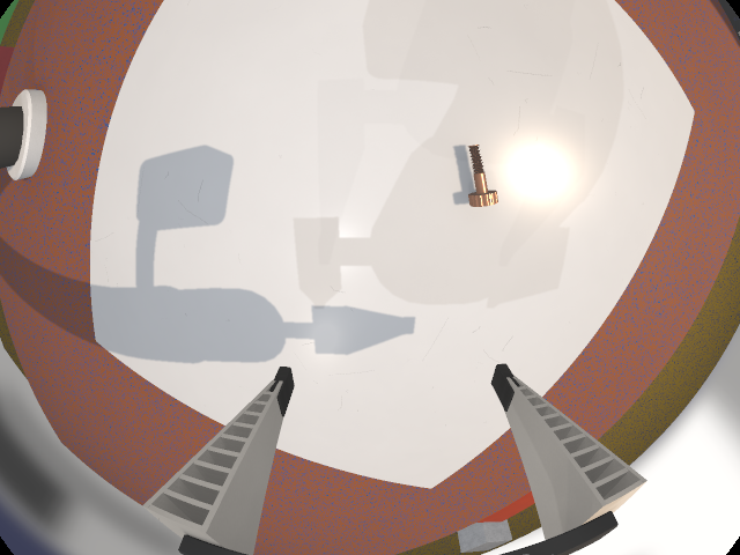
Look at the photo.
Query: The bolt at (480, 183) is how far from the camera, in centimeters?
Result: The range from the camera to the bolt at (480, 183) is 12.0 cm.
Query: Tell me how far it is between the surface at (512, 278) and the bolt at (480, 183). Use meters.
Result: Measured point to point, the surface at (512, 278) and the bolt at (480, 183) are 0.061 m apart.
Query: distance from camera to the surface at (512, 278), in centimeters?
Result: Seen from the camera, the surface at (512, 278) lies at a depth of 14.8 cm.
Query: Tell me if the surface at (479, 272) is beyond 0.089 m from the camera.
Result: Yes
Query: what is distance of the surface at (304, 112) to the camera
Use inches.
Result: From the viewpoint of this photo, the surface at (304, 112) is 4.6 in away.
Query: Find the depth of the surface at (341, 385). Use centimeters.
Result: The surface at (341, 385) sits 17.8 cm from the camera.
